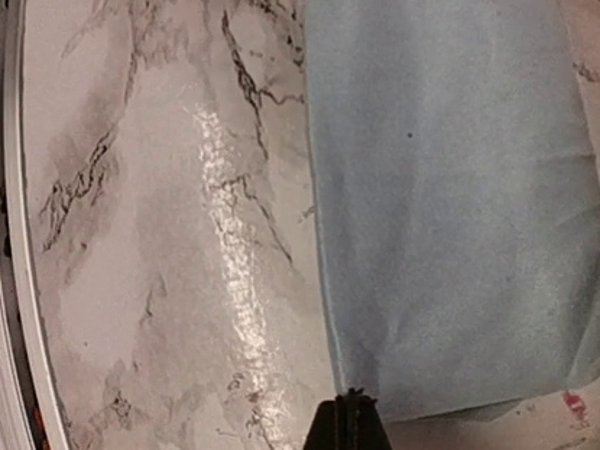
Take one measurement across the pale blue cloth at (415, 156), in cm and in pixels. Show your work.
Real size ≈ 7.1 cm
Edges: (312, 169), (587, 137)
Apparent size = √((587 - 312)² + (169 - 137)²) = 277 px
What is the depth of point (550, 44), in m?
0.123
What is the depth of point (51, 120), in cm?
14.6
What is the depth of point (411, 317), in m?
0.113
